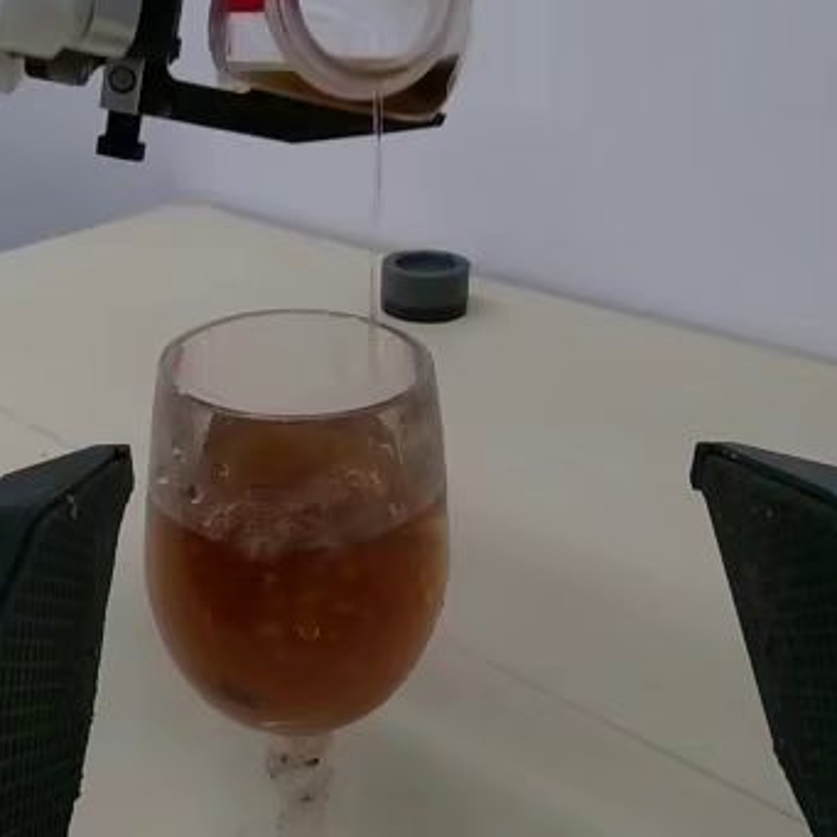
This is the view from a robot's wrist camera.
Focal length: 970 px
- Width across the amber drink at (293,607), please. (Unit: centimeters) Tell me briefly.
- Best guess: 7.0cm.
- Width across the dark tape roll at (420,285), please. (Unit: centimeters) Tell me briefly.
- Best guess: 6.6cm.
